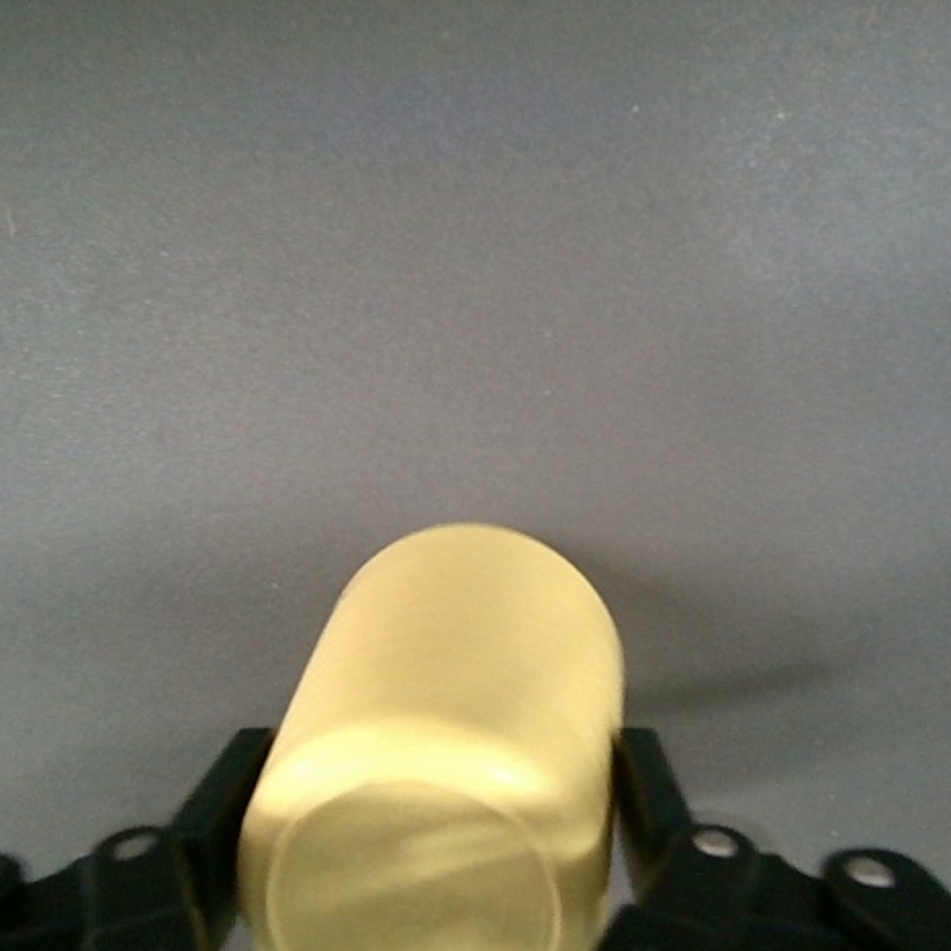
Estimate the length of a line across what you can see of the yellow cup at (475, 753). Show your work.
Physical size ≈ 5.6 cm
Edges: (270, 753), (610, 753)
Apparent size = 610 - 270 = 340 px
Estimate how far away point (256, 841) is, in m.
0.118
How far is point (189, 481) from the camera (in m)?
0.186
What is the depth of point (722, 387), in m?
0.176
